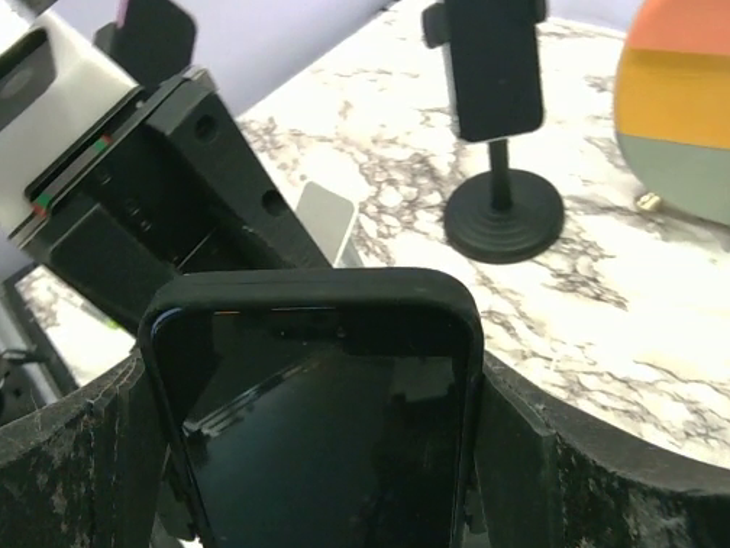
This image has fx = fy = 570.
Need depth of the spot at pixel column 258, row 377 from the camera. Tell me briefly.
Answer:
Maybe 12.2cm.
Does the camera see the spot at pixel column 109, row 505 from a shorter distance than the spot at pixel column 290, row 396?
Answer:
yes
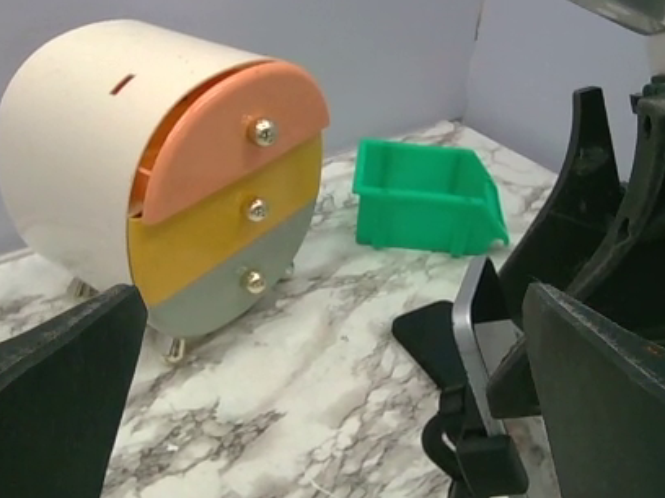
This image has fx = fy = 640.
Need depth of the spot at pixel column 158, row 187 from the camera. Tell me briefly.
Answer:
Maybe 43.5cm.
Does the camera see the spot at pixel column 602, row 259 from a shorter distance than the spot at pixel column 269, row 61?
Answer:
yes
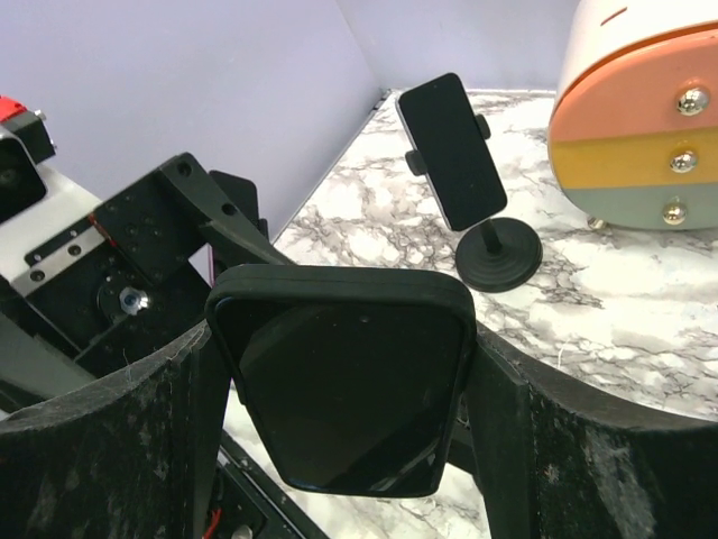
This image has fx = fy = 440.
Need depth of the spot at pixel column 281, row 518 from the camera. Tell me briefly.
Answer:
Maybe 52.9cm.
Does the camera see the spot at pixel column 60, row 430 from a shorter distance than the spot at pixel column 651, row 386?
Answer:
yes
